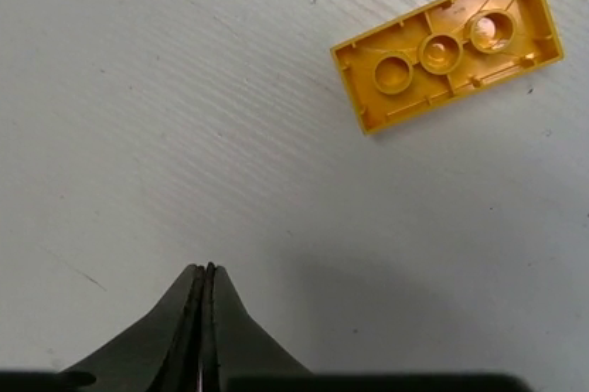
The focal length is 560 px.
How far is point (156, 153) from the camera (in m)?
0.236
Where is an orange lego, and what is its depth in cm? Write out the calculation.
Pixel: (484, 34)
Edges: (431, 4), (467, 95)
Span in pixels = √((467 - 431)² + (95 - 4)²) = 98 px
Actual span ≈ 3.1 cm
Distance from the camera = focal length × actual span / span in pixels = 560 × 3.1 / 98 = 17.7 cm
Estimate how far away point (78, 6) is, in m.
0.226
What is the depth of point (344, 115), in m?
0.210
